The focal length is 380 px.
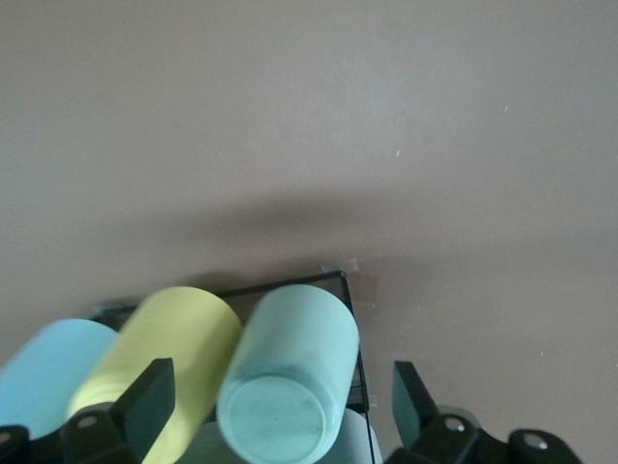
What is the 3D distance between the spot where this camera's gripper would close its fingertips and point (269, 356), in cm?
2.0

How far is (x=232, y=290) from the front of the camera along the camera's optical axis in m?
0.327

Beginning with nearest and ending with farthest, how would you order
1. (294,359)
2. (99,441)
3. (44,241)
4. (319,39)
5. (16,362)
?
(99,441) < (294,359) < (16,362) < (319,39) < (44,241)

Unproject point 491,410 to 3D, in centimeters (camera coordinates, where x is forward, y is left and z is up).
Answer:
(34.2, -16.6, -16.3)

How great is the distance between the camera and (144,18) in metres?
0.285

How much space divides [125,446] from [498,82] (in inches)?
12.64

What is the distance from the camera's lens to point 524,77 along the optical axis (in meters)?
0.285

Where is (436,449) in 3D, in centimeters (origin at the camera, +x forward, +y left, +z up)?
(9.5, -3.2, -5.5)

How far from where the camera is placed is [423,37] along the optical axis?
282mm

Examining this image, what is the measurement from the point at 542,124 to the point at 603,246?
116mm

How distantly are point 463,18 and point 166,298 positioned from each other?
0.956 feet

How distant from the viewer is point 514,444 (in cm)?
9.6

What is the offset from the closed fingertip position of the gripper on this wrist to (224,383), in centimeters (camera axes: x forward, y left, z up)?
(2.1, 3.2, -1.5)

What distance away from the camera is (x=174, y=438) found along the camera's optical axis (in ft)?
0.590

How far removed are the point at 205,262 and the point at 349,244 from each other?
125mm

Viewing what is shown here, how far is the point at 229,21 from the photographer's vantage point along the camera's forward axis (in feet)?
0.932

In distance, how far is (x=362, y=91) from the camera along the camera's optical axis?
11.46 inches

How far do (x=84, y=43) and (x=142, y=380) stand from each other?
283 millimetres

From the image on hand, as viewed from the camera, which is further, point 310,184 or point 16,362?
point 310,184

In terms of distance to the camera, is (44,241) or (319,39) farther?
(44,241)

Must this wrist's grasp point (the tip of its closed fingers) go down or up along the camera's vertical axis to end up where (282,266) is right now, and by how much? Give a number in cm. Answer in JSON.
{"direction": "up", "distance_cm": 3.2}

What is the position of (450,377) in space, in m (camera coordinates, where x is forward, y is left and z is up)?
(0.337, -0.126, -0.131)

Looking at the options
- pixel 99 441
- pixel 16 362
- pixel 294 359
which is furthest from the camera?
pixel 16 362

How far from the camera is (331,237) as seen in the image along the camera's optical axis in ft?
1.034

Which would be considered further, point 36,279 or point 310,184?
point 36,279

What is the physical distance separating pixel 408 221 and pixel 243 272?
0.146m

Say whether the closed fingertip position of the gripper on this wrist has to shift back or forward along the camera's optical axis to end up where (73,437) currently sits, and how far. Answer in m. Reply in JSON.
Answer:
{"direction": "back", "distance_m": 0.064}
